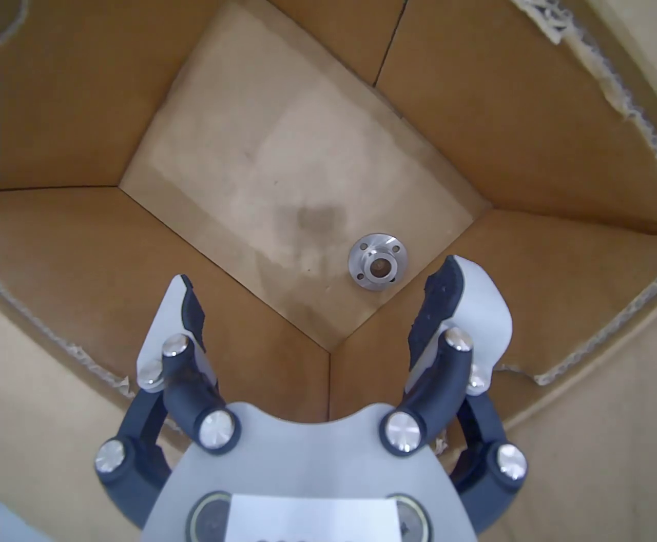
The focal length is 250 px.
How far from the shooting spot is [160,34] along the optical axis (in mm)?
161

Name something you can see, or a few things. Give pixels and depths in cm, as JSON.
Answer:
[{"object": "small round metal flange", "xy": [378, 267], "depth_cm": 23.9}]

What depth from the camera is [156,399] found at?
0.078 metres

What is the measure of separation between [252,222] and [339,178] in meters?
0.094

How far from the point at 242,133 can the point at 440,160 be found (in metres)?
0.178

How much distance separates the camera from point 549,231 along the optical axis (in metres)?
0.145

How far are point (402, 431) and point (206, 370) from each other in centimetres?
6.4

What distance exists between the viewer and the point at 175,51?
18.2 cm

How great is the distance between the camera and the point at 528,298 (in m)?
0.129

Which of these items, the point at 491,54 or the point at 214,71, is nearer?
the point at 491,54

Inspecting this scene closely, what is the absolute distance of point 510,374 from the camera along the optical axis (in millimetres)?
113

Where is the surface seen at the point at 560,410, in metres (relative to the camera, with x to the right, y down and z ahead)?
(0.101, 0.063, 0.092)

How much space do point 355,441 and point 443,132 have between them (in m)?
0.197

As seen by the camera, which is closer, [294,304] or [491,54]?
[491,54]

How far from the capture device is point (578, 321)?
0.328 ft

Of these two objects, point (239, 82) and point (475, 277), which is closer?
point (475, 277)

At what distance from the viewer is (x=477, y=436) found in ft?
0.237

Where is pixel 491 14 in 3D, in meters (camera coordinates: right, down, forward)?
(0.059, -0.085, 0.074)
